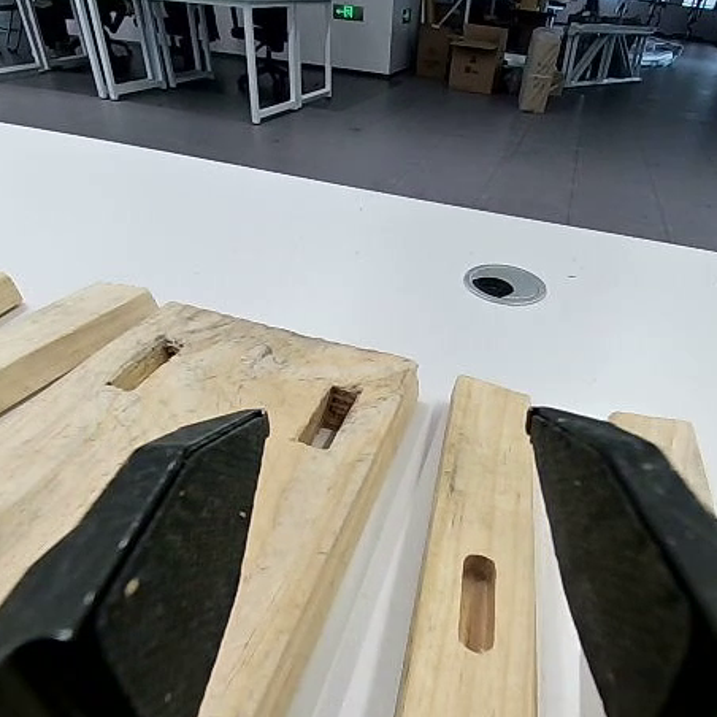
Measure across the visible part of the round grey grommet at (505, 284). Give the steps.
Actual size ≈ 6.0 cm
Edges: (463, 279), (547, 290)
Apparent size = √((547 − 463)² + (290 − 279)²) = 85 px
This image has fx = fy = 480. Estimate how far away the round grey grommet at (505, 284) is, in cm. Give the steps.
Distance = focal length × actual size ÷ apparent size = 480 × 6.0 ÷ 85 = 33.9 cm
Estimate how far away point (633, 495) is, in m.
0.063
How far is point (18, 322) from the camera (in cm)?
23.7
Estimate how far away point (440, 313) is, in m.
0.315
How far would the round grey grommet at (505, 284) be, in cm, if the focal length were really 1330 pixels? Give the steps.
Distance = focal length × actual size ÷ apparent size = 1330 × 6.0 ÷ 85 = 93.9 cm
